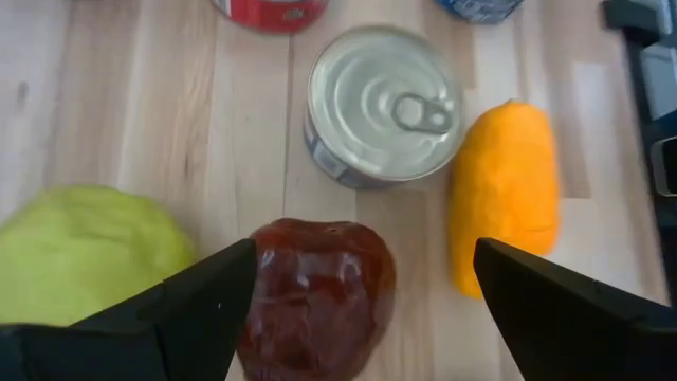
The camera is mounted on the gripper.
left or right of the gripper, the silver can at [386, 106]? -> right
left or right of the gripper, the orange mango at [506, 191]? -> right
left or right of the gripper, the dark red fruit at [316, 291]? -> left
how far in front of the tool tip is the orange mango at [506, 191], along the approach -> about 0.073 meters
